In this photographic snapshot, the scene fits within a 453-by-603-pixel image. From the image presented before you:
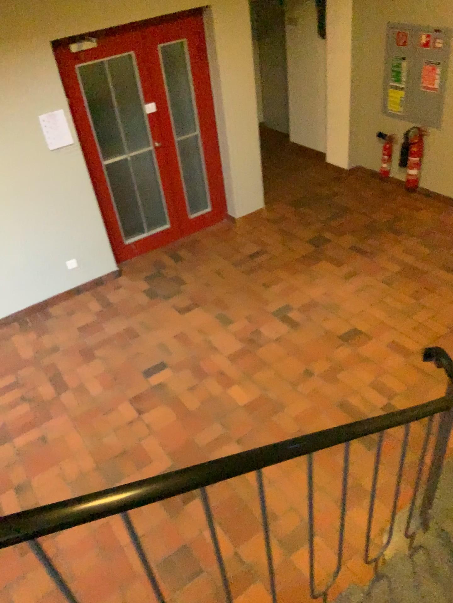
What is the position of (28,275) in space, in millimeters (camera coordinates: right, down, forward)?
(-1823, -180, 4664)

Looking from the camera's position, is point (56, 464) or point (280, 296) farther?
point (280, 296)

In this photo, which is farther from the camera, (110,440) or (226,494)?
(110,440)

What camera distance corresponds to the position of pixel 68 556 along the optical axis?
2.85 m

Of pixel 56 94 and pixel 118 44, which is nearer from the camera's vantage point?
pixel 56 94

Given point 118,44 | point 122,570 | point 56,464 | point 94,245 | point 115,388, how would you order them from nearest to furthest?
1. point 122,570
2. point 56,464
3. point 115,388
4. point 118,44
5. point 94,245

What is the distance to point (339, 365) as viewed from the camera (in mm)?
3809

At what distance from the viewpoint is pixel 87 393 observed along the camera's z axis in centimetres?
389

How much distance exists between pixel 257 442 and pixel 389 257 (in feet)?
8.31

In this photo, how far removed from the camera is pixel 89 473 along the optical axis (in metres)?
3.30

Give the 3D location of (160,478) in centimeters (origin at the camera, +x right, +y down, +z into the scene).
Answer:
(-14, 40, 109)

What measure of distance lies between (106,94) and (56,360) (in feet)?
8.06

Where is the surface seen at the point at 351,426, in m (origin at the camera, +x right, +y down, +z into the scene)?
(0.34, 0.36, 1.37)

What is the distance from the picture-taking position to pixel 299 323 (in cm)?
427

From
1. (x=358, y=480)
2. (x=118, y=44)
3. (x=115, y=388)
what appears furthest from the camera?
(x=118, y=44)

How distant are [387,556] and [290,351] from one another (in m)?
1.90

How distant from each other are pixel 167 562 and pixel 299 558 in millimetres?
719

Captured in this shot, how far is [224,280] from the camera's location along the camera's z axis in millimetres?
4934

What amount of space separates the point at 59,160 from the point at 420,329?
131 inches

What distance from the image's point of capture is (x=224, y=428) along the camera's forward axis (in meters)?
3.46

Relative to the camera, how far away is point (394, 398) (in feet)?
11.5

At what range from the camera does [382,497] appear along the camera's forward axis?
2799 mm

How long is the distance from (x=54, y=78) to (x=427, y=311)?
358cm
